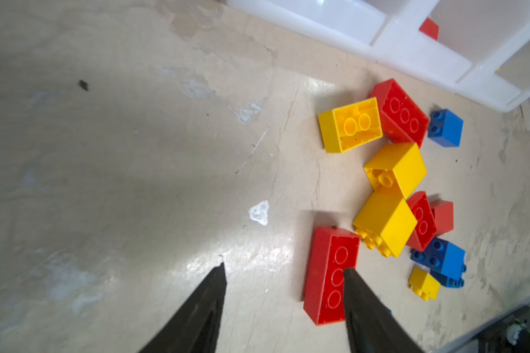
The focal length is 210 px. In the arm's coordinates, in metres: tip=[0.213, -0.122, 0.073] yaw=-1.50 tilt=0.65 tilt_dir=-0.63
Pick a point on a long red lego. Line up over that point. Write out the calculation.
Long red lego: at (322, 265)
Going straight down, the gripper lands at: (245, 239)
Gap right in the image ≈ 0.055 m
Gap up in the image ≈ -0.022 m
Image right, in the arm's axes = (cos(yaw), sin(yaw)) = (cos(-1.50), sin(-1.50)) = (0.071, -0.997)
Image up, in the arm's axes = (-sin(yaw), cos(yaw)) = (0.997, 0.071)
Move = gap right · image right + gap up · image up = 0.055 · (0.071, -0.997) + (-0.022) · (0.997, 0.071) = (-0.018, -0.056) m
Target = tip + move = (0.213, -0.122) + (-0.018, -0.056) = (0.195, -0.178) m
Distance to move = √((-0.018)² + (-0.056)²) = 0.059 m
Lined up before moving (within 0.02 m)? 0.059 ≥ 0.02, so no
